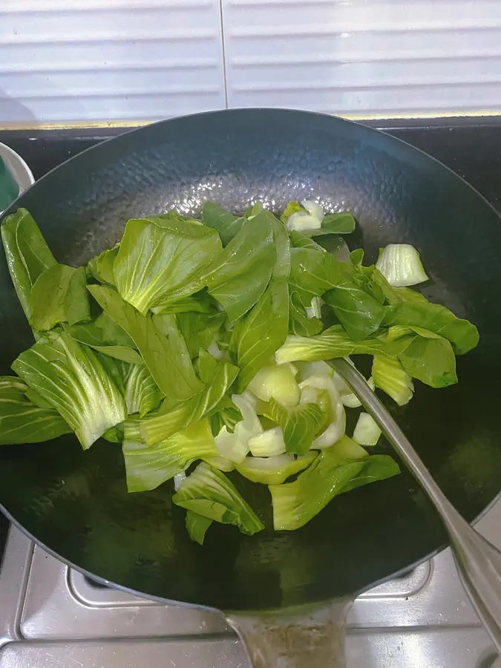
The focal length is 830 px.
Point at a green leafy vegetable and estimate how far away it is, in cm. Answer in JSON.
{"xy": [337, 346], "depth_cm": 50.4}
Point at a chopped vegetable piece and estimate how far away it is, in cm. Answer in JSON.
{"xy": [73, 386], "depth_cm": 48.2}
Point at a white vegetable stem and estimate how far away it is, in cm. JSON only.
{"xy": [401, 265], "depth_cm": 54.6}
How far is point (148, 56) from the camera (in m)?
0.584
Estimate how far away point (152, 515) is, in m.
0.482
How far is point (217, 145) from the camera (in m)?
0.577
